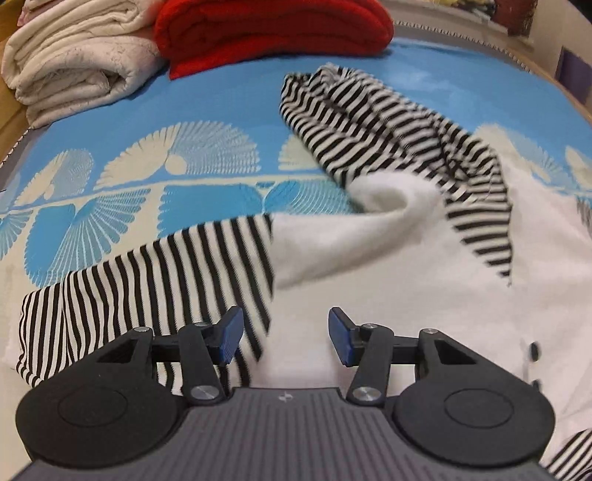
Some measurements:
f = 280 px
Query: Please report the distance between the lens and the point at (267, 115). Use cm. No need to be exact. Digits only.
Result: 39
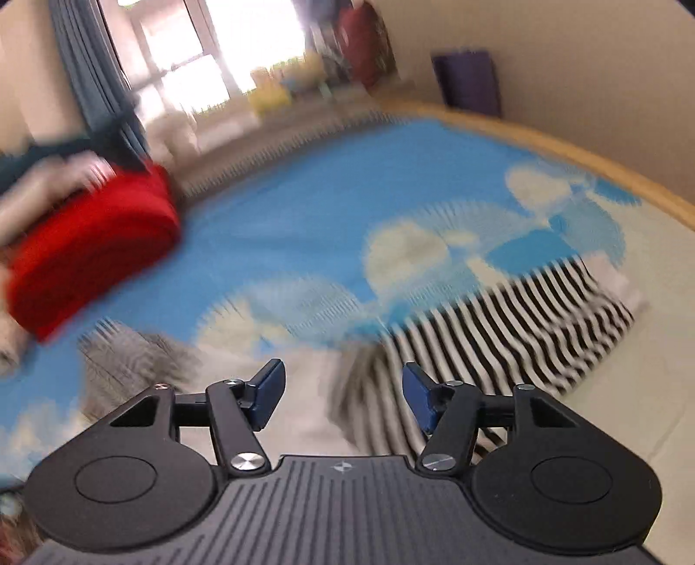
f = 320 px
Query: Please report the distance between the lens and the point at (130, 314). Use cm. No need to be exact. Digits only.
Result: 57
